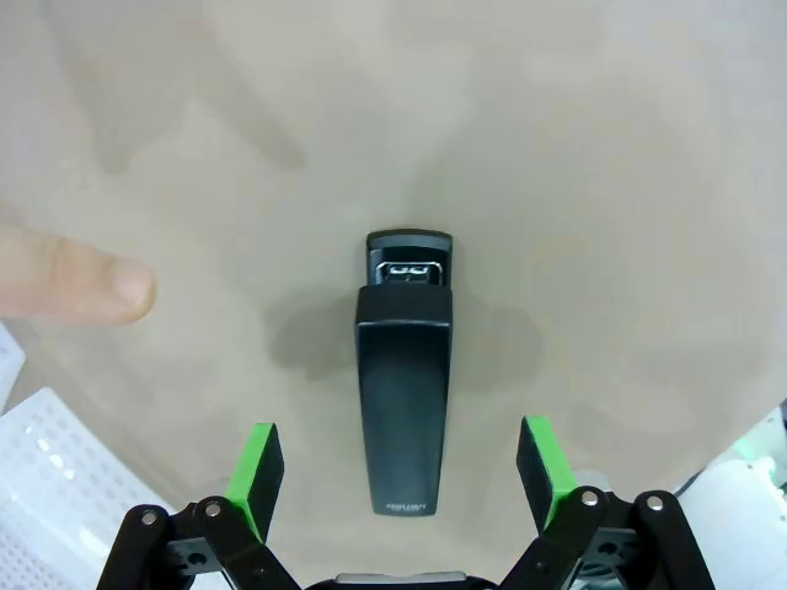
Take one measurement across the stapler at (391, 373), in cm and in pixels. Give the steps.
Physical size ≈ 2.7 cm
Opposite edges: (358, 373), (449, 373)
Size in pixels = 449 − 358 = 91 px
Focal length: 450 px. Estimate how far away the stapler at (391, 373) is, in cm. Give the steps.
Depth = focal length × physical size ÷ size in pixels = 450 × 2.7 ÷ 91 = 13.4 cm
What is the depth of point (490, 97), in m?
0.15
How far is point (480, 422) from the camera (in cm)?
20.1
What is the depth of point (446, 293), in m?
0.13
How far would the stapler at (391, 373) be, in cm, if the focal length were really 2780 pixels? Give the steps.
Depth = focal length × physical size ÷ size in pixels = 2780 × 2.7 ÷ 91 = 82.5 cm
